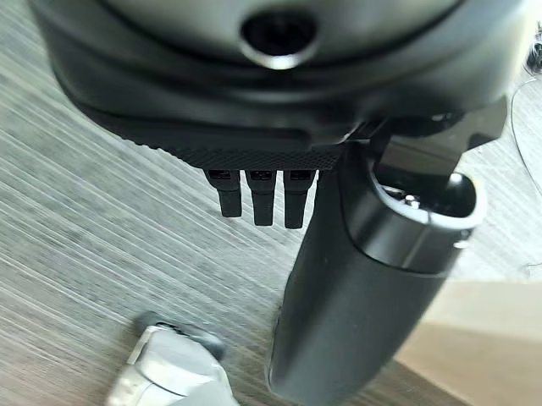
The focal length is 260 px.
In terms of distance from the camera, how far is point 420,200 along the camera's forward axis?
0.058m

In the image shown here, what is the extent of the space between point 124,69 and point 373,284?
0.065 m

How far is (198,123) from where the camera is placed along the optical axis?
4.9 centimetres

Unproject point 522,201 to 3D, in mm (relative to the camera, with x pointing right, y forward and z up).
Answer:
(842, 906, 46)

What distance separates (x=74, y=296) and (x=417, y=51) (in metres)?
0.669

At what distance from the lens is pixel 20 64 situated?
0.513 metres

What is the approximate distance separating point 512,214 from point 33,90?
137.7 cm

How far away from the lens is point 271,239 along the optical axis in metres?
0.633

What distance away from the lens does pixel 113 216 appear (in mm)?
540

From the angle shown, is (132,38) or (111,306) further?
(111,306)

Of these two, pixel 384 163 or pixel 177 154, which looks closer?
pixel 384 163

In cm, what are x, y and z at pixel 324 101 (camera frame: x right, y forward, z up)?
(0.7, 4.5, 2.0)

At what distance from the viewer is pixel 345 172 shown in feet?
0.202

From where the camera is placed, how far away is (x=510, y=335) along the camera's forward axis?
233 millimetres

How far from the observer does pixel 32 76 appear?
519 millimetres

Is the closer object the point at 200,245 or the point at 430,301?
the point at 430,301

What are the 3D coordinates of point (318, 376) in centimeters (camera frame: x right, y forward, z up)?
(1.1, 8.1, -5.1)

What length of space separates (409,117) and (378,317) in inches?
1.86

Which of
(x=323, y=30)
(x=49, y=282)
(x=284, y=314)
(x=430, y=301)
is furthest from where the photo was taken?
(x=49, y=282)

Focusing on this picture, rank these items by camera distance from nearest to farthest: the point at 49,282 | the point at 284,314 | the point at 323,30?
the point at 323,30, the point at 284,314, the point at 49,282

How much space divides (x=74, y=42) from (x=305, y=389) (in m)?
0.104

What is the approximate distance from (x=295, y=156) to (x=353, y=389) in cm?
7.4

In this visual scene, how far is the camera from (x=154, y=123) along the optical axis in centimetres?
4.9
